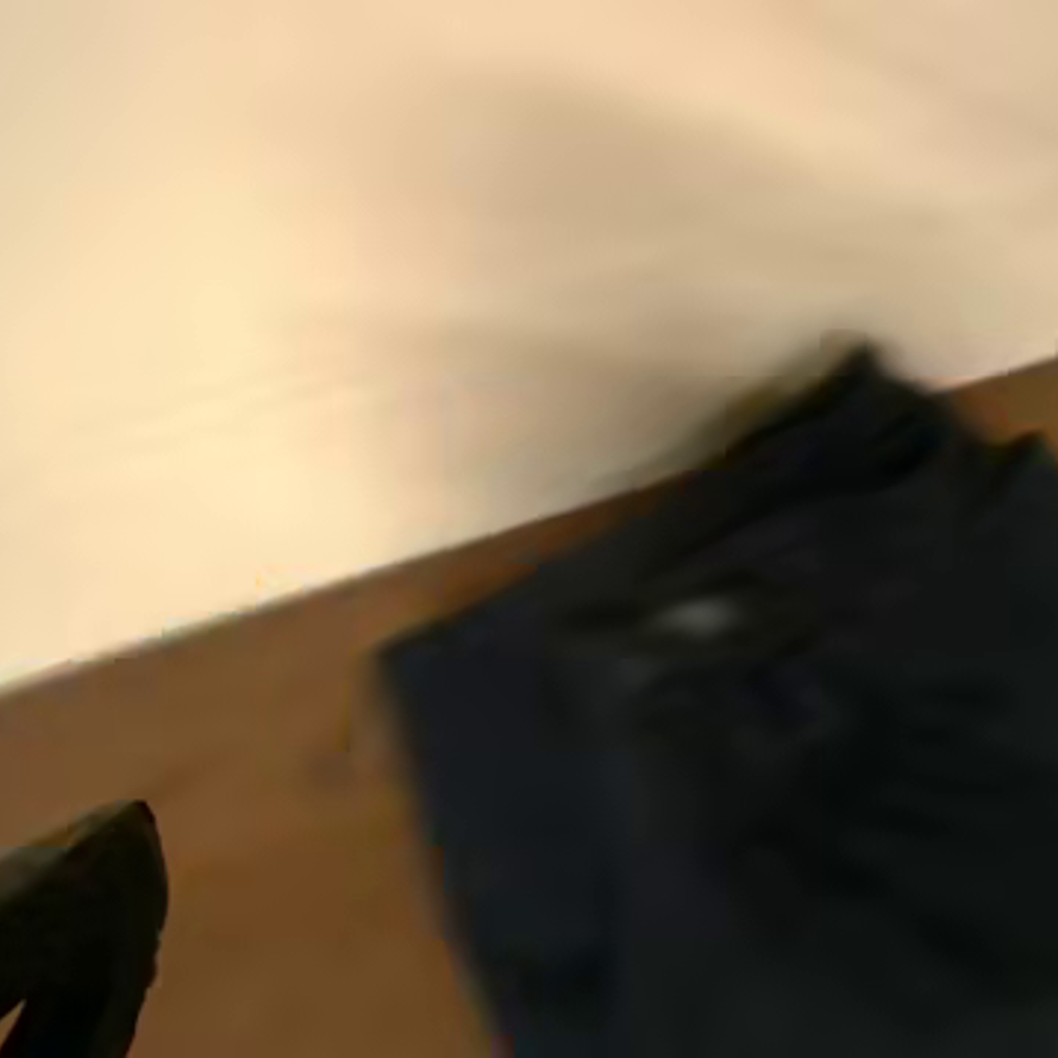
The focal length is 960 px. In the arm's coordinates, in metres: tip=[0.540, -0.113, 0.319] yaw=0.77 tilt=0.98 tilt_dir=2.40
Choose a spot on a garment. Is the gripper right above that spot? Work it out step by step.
Garment: pixel (786, 730)
Going straight down, the gripper lands at: (689, 1046)
Error right in the picture ≈ 0.042 m
Error up in the picture ≈ 0.106 m
Picture right, in the arm's axes = (cos(yaw), sin(yaw)) = (cos(0.77), sin(0.77)) = (0.718, 0.696)
Picture up, in the arm's axes = (-sin(yaw), cos(yaw)) = (-0.696, 0.718)
Move = error right × picture right + error up × picture up = 0.042 × (0.718, 0.696) + 0.106 × (-0.696, 0.718) = (-0.044, 0.105) m
New position = tip + move = (0.540, -0.113) + (-0.044, 0.105) = (0.496, -0.008) m
Distance to move = √((-0.044)² + 0.105²) = 0.114 m
Lined up (within 0.02 m)? 0.114 ≥ 0.02, so no
